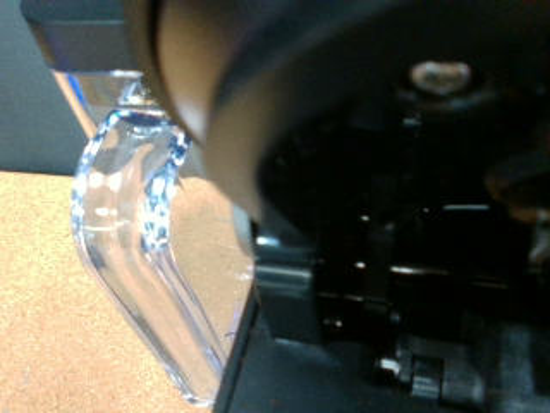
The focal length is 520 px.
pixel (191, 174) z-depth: 15.1 centimeters
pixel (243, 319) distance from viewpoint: 11.0 centimeters
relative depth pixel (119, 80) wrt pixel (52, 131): -38.2 centimeters
